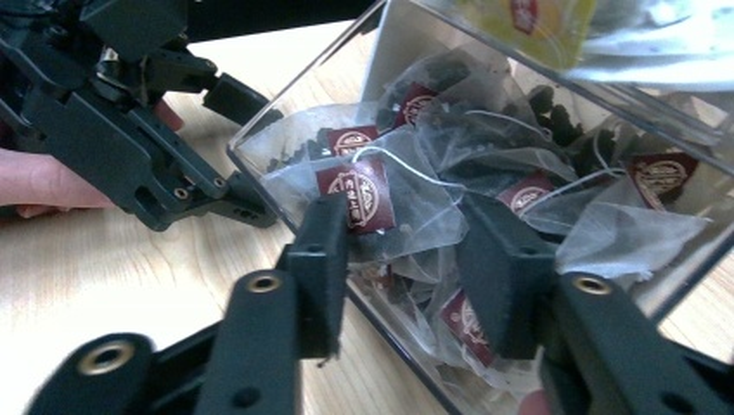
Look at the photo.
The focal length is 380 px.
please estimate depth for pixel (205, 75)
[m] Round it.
0.22 m
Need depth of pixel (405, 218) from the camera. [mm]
116 mm
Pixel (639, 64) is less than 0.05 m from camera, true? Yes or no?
no
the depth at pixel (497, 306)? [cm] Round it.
8 cm
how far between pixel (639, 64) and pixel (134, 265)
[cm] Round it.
21 cm
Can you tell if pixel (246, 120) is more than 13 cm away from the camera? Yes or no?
yes
